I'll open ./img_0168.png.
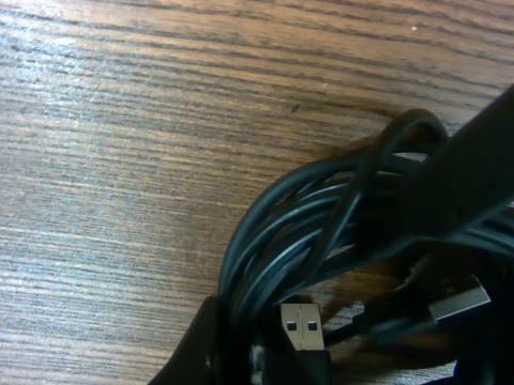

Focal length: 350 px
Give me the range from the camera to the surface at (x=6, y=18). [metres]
Around 0.079 m.
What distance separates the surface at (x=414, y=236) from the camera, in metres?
Around 0.073 m.
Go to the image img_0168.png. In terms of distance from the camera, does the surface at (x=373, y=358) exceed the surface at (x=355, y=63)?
yep
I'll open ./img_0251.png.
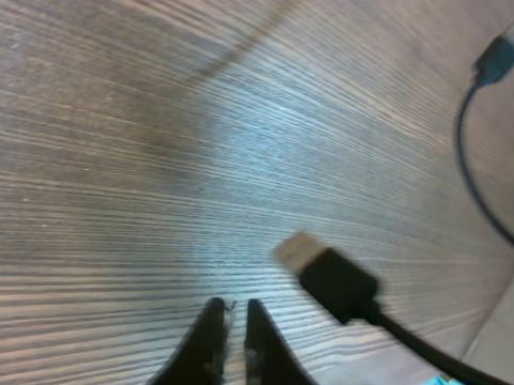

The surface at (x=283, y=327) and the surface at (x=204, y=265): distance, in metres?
0.125 m or so.
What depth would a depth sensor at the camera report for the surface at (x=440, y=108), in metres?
Roughly 0.302 m.
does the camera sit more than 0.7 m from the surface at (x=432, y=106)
nope
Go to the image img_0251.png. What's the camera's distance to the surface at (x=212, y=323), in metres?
Close to 0.076 m.
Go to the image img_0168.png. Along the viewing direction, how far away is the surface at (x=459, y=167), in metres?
The camera is 0.060 m from the surface at (x=459, y=167).
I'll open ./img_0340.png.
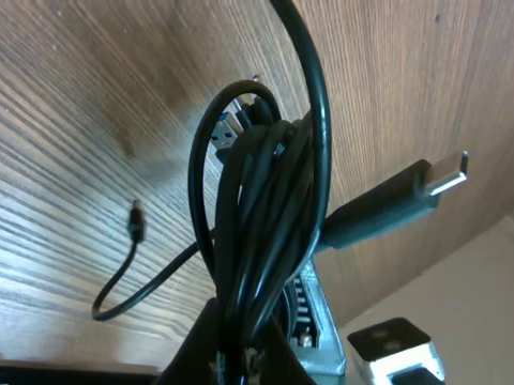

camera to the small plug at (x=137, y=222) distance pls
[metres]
Depth: 0.255 m.
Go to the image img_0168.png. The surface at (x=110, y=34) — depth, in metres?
It's about 0.081 m away.
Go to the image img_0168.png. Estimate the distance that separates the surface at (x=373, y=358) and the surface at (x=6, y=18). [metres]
Around 0.135 m, point to point.
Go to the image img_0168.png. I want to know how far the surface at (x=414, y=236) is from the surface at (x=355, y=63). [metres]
I get 0.044 m.
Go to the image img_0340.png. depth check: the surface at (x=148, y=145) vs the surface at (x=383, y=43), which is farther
Probably the surface at (x=383, y=43).
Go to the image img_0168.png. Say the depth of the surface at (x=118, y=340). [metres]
Roughly 0.103 m.
